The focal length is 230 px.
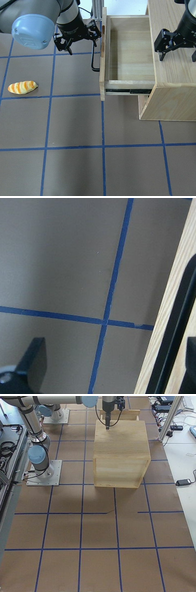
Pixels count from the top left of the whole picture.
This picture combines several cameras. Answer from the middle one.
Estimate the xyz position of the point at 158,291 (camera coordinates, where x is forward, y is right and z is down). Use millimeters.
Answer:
(415, 107, -9)

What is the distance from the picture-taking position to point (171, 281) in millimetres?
268

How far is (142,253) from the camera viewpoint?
395 millimetres

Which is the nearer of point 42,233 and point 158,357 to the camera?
point 158,357

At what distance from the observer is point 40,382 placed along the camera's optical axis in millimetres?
133

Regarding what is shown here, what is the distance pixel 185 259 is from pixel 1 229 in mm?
269

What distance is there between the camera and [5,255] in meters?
0.362

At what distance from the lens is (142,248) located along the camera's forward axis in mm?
393

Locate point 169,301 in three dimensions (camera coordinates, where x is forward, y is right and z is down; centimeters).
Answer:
(26.2, 8.0, 0.6)

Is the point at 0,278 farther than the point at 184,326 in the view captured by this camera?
Yes

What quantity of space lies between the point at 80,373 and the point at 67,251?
219 millimetres

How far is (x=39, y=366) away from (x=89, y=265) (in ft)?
0.891

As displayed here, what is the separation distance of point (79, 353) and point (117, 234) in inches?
8.52

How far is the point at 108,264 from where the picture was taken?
0.390m

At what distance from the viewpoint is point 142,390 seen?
281 mm

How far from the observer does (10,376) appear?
103mm

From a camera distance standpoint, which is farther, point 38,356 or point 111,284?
point 111,284
